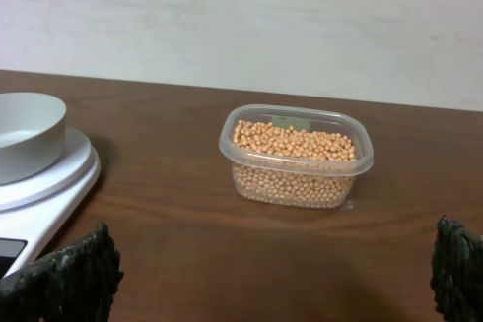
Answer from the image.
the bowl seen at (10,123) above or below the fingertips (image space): Above.
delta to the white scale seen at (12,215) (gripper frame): Left 22.6 cm, down 10.1 cm, forward 15.3 cm.
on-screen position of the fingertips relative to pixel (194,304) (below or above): Above.
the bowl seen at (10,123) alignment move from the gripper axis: Left 28.2 cm, down 5.2 cm.
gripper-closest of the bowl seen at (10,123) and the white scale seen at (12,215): The white scale.
